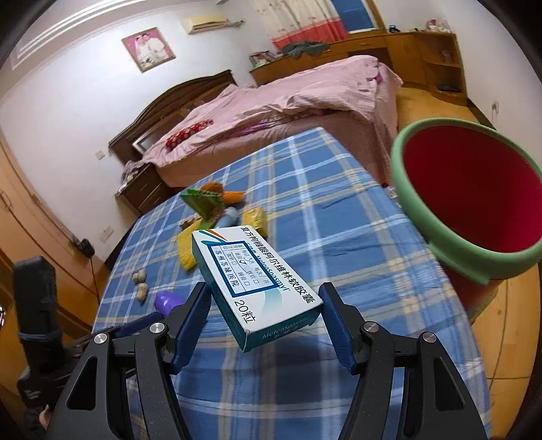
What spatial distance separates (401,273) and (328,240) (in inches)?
3.16

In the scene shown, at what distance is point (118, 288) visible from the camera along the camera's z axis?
34.0 centimetres

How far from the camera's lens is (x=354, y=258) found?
0.172 m

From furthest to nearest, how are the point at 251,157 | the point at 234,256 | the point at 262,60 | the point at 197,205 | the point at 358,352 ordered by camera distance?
1. the point at 262,60
2. the point at 251,157
3. the point at 197,205
4. the point at 234,256
5. the point at 358,352

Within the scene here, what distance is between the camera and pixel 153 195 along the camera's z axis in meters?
1.769

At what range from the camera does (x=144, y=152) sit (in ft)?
5.887

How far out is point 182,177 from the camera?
5.209 feet

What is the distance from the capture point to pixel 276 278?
114 millimetres

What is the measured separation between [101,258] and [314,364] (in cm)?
230.8

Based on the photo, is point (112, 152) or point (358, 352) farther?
point (112, 152)

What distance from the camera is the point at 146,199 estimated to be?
171.8 cm

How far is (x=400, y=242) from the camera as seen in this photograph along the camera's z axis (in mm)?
158

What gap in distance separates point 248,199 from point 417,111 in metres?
2.043

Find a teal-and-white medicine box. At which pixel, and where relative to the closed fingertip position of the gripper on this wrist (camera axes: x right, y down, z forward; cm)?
(251,281), offset (-0.9, -1.0, -2.2)

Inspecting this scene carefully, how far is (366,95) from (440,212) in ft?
1.865

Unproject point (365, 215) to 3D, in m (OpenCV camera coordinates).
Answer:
(0.101, -0.016, 0.197)

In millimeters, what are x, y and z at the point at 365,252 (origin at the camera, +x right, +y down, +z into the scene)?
(88, 18, 170)

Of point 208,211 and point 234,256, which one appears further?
point 208,211
